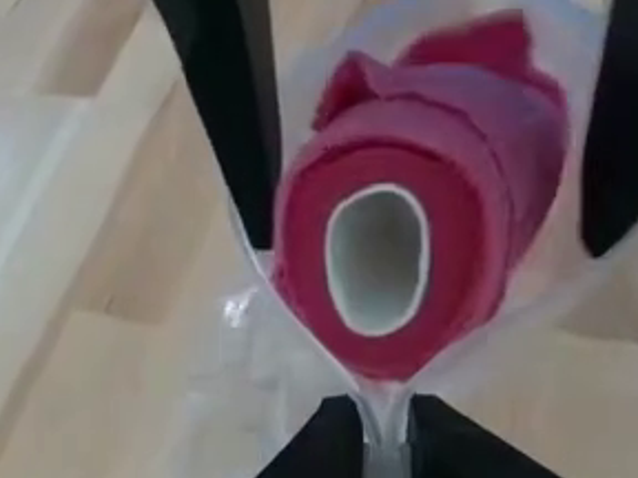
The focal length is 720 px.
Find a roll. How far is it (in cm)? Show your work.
Pixel: (422, 178)
Endpoints: (313, 130), (533, 240)
Size in pixels = √((533 − 313)² + (240 − 130)²) = 246 px
Real size ≈ 3.8 cm
Distance = focal length × real size ÷ size in pixels = 720 × 3.8 ÷ 246 = 11.1 cm
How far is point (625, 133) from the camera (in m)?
0.11
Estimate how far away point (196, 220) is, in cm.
29.9
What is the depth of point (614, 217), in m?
0.12
